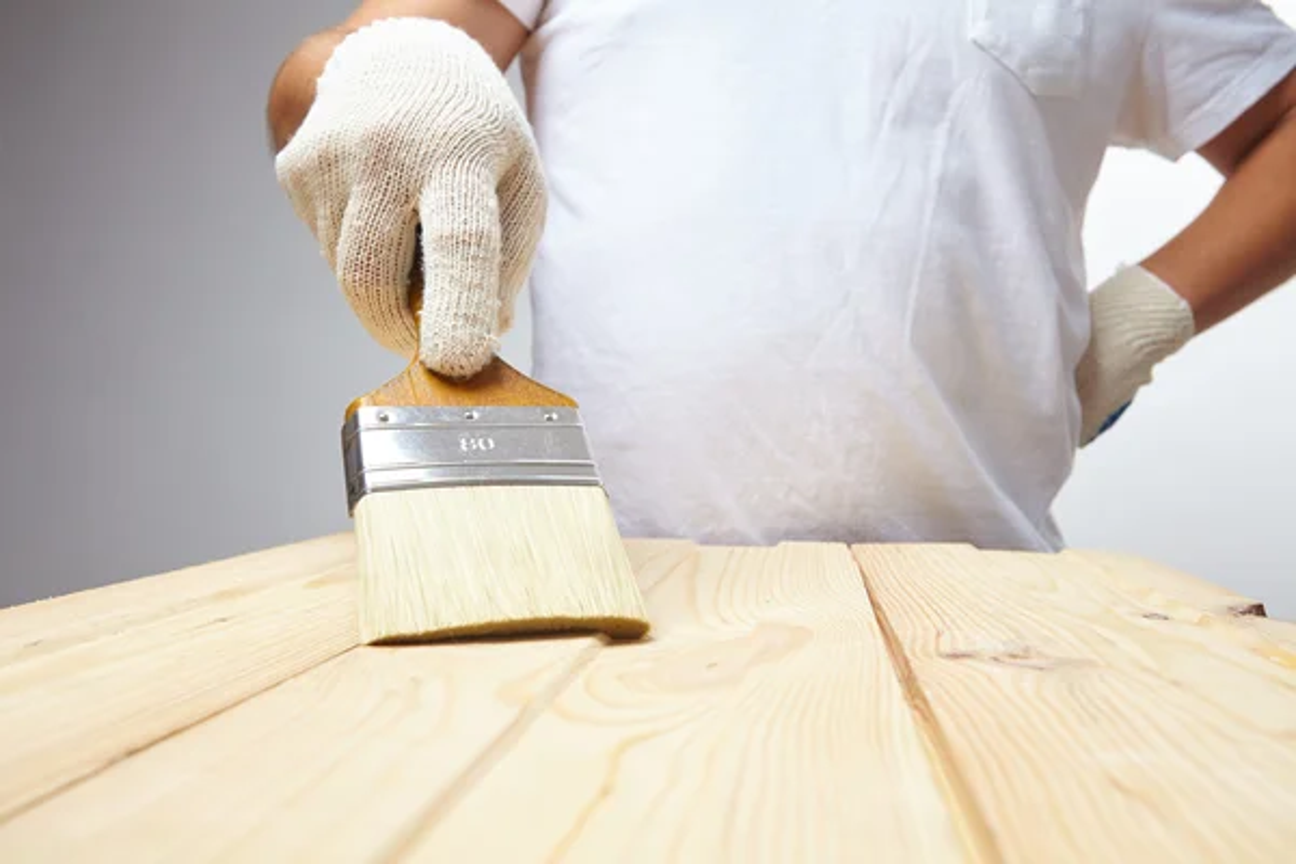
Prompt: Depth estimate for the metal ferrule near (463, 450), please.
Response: The depth is 67.1 cm.

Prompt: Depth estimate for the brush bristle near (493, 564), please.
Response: The depth is 63.3 cm.

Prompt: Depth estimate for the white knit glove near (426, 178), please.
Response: The depth is 70.3 cm.

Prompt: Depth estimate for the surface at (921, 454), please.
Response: The depth is 88.3 cm.

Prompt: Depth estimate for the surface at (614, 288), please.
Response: The depth is 91.1 cm.

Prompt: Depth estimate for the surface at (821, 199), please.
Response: The depth is 88.4 cm.

